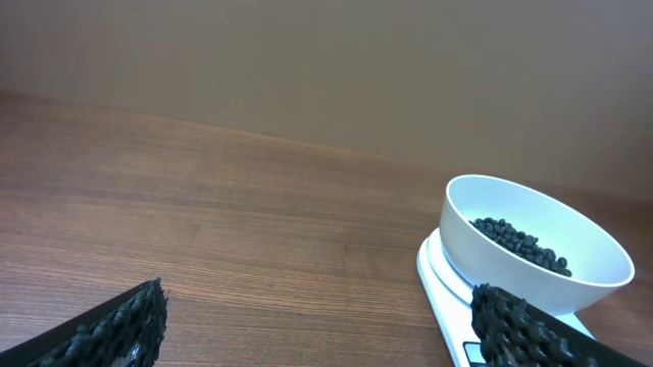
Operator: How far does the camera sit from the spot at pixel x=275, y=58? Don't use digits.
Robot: twenty-one inches
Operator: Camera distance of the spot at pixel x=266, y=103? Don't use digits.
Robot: twenty-three inches
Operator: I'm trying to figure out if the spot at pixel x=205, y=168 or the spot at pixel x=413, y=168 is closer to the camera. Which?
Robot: the spot at pixel x=205, y=168
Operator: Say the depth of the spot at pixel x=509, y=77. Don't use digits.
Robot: twenty-three inches
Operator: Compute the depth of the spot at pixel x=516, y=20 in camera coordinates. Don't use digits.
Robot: twenty-one inches
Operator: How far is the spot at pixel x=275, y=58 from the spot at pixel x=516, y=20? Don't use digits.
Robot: fifteen inches
